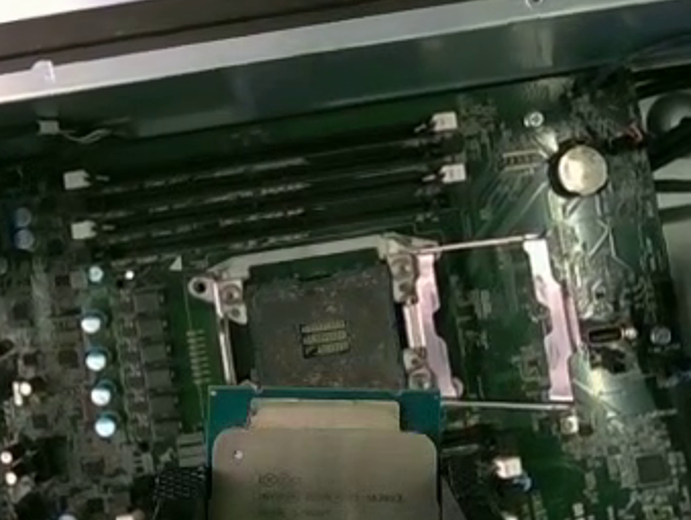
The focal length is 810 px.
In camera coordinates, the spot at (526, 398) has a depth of 339 mm.
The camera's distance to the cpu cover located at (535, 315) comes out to 339 mm.
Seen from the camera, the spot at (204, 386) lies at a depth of 324 mm.
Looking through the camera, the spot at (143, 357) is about 322 mm away.
